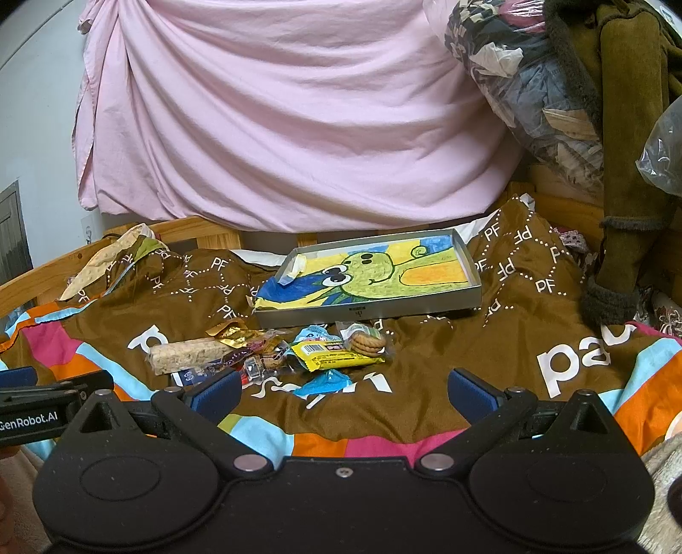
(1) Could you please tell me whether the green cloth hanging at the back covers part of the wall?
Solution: The large cloth hanging at the back does cover part of the wall, but it is pink rather than green.
(2) What is the distance between the shallow grey tray at pixel (371, 309) and the yellow packet at pixel (337, 354), measured point to point?
Solution: 10.8 cm
(3) Is the pale cereal bar at pixel (190, 355) more remote from the camera than the shallow grey tray at pixel (371, 309)?
Solution: No
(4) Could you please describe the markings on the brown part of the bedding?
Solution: The brown part of the bedding is printed with white letters and rows of small white dots.
(5) How far does the biscuit pack at pixel (367, 341) lie from the point of view of this shot?
Solution: 38.6 cm
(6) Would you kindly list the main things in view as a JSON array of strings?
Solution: ["hanging pink cloth", "shallow grey tray with a cartoon picture", "pile of wrapped snack packets", "brown patterned bedding", "wooden frame", "stuffed plastic bag", "brown garment with fleecy trim", "black gripper with blue pads"]
